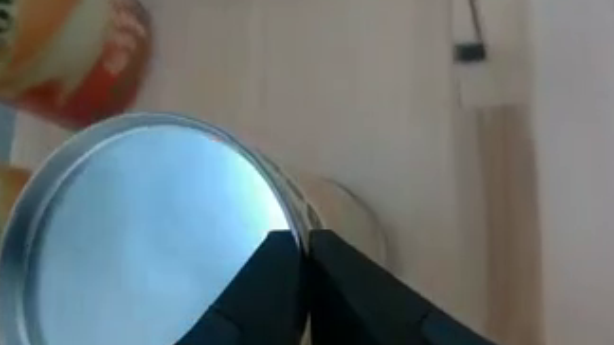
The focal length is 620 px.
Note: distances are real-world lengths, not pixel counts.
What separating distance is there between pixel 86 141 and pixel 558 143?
279 millimetres

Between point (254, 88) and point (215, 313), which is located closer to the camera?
point (215, 313)

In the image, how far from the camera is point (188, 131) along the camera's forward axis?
0.118 meters

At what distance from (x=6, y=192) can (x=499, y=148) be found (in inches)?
10.21

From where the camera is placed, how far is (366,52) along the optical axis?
0.725 feet

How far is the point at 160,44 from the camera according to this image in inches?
9.89

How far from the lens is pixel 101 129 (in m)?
0.121

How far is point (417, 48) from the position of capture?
0.215 meters

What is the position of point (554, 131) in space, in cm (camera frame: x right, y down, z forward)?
(13.0, -2.2, 33.9)

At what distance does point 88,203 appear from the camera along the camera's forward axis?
123 millimetres

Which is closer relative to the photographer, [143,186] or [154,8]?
[143,186]

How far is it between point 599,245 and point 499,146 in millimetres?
69

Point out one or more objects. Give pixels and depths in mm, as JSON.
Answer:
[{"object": "silver lid", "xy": [139, 245], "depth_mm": 119}]

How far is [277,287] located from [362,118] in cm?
14.1

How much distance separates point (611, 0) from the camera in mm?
342

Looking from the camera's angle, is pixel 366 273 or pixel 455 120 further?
pixel 455 120

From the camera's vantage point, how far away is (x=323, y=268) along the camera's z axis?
0.300 feet

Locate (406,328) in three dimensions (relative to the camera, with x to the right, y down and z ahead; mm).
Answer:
(11, 18, 71)
